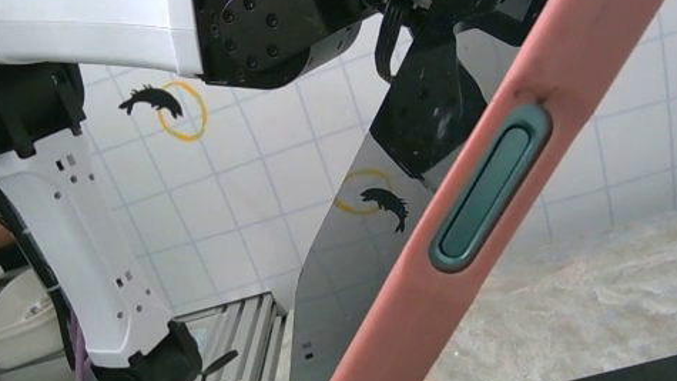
(1) How far does the teal side button lie from the point of view of this shot?
Options: 0.066 m | 0.118 m | 0.378 m | 0.211 m
Solution: 0.066 m
(2) What distance separates the pink phone case from the camera?
Options: 0.011 m | 0.061 m | 0.020 m | 0.035 m
Solution: 0.061 m
(3) From the pink phone case at x=525, y=90, how far is the teal side button at x=488, y=207?
Solution: 0.014 m
